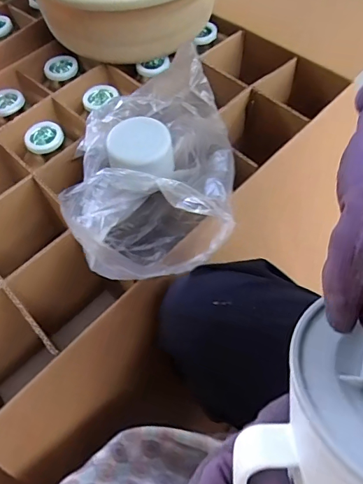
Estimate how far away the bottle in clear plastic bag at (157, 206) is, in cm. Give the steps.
Opposite edges: (181, 47), (181, 274)
Actual size ≈ 29.8 cm
Size in the image = 274 - 47 = 227 px
Focal length ≈ 440 px
Depth = focal length × actual size / size in the image = 440 × 29.8 / 227 = 57.8 cm
